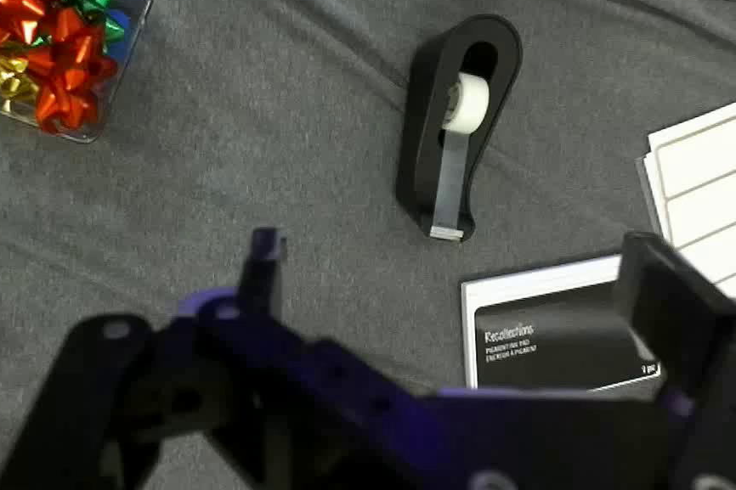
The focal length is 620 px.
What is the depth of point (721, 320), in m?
0.123
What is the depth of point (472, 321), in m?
0.544
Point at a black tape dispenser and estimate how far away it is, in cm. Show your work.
Position in the image: (464, 68)
Endpoints: (420, 228), (479, 15)
Apparent size = sqrt((479 - 420)^2 + (228 - 15)^2) = 221 px
Physical size: about 16.5 cm
Distance = focal length * physical size / apparent size = 620 * 16.5 / 221 = 46.3 cm
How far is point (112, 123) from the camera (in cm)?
44.4
